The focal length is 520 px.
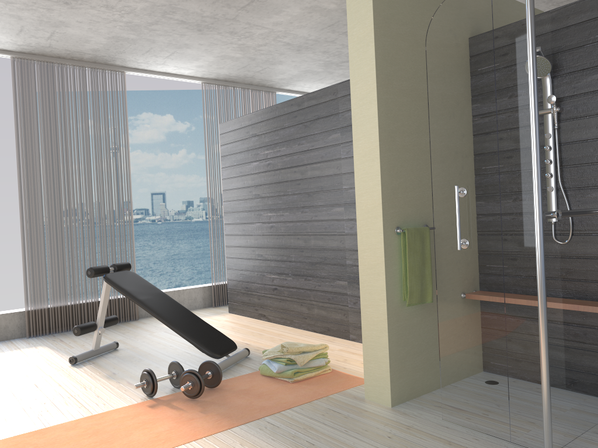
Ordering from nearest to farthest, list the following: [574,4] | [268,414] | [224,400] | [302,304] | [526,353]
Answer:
[526,353], [574,4], [268,414], [224,400], [302,304]

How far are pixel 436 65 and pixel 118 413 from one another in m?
2.51

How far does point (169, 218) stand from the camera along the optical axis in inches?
1348

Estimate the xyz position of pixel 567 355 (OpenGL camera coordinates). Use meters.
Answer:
(1.17, -0.57, -2.26)

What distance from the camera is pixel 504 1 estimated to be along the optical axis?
2208 mm

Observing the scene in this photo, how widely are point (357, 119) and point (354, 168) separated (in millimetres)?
273

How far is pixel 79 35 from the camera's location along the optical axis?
4629 millimetres

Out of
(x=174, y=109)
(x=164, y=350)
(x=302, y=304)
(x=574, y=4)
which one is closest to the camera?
(x=574, y=4)

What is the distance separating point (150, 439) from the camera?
99.8 inches

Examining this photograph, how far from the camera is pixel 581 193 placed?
7.76 ft

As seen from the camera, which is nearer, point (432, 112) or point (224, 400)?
point (432, 112)

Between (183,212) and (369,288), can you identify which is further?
(183,212)

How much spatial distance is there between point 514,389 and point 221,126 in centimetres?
437

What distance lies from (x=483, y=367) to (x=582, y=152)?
1089 millimetres

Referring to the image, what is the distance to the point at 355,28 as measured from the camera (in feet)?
9.43

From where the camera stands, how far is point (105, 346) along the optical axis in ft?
14.1

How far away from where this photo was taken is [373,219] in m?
2.83

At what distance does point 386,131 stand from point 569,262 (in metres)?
1.12

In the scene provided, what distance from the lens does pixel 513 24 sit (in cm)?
218

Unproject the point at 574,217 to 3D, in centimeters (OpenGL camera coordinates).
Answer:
(124, 3, -232)

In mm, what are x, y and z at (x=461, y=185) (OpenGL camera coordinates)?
(758, 182, -2421)

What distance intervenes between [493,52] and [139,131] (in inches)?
1341

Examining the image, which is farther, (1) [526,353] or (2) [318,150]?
(2) [318,150]
